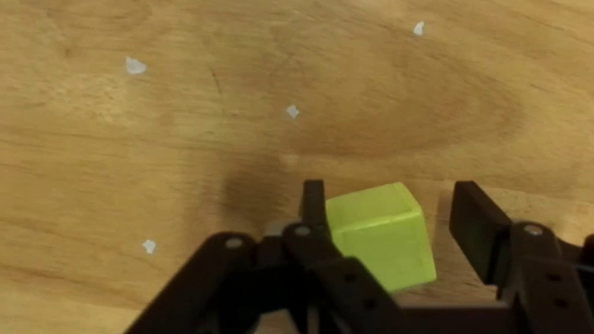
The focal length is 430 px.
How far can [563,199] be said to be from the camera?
0.609 ft

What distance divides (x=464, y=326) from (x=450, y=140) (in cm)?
10.9

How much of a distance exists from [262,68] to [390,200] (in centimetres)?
7.5

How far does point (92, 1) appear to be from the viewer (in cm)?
17.8

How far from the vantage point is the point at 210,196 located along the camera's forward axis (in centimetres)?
18.8

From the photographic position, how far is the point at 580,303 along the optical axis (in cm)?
8.6

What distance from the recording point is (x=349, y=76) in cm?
18.0

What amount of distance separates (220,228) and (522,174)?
13.4 cm

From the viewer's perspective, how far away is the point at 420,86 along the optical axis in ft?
0.59

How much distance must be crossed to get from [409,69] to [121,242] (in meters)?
0.14

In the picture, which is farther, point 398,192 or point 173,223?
point 173,223

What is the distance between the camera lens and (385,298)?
0.09 m

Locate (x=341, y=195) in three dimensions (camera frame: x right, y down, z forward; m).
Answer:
(0.018, 0.011, 0.173)

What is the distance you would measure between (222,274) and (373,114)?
105 mm

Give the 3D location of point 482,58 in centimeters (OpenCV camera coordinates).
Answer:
(7.8, -4.6, 17.8)

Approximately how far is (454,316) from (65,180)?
16.5 centimetres

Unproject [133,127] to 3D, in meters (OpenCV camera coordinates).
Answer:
(-0.068, -0.016, 0.184)

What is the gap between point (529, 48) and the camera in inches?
6.98

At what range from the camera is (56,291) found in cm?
19.4
